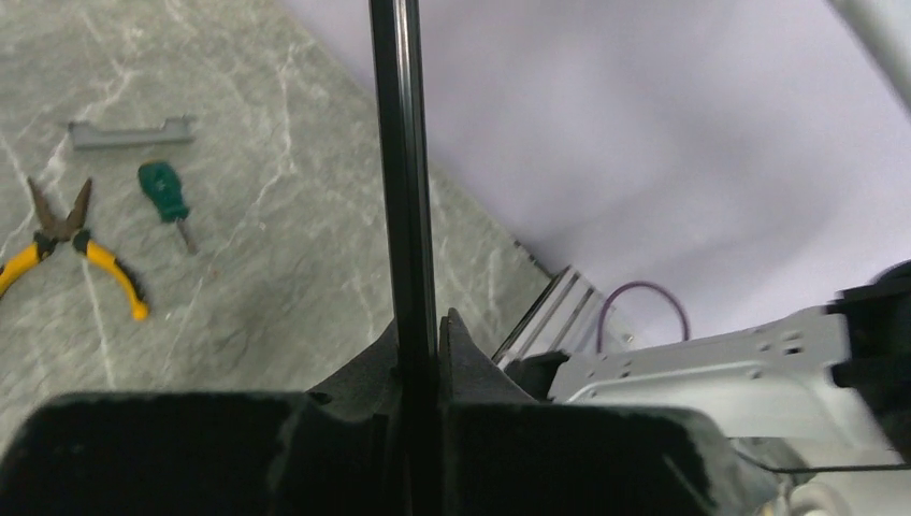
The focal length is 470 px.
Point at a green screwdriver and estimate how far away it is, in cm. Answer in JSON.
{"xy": [159, 182], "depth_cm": 43.1}
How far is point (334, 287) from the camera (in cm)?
48.3
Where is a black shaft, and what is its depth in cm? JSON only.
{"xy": [419, 276], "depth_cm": 8.5}
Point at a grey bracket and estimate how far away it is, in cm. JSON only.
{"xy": [89, 139], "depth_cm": 43.5}
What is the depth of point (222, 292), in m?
0.430
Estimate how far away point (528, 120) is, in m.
0.601
